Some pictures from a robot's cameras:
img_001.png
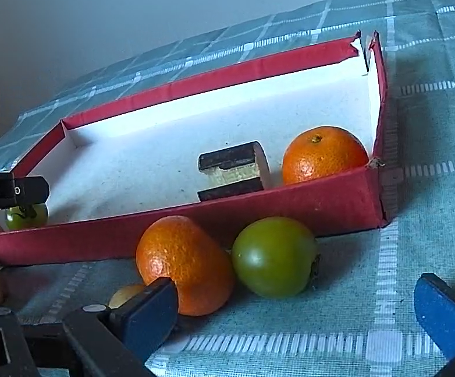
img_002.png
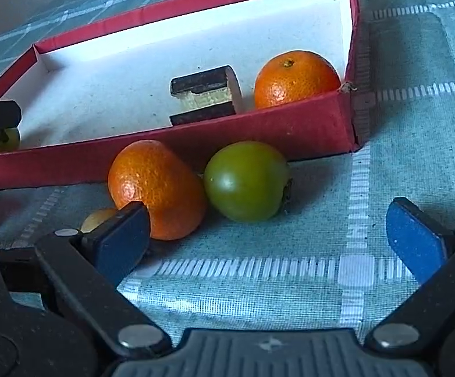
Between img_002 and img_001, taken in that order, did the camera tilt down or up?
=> up
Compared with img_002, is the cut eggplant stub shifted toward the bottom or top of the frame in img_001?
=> bottom
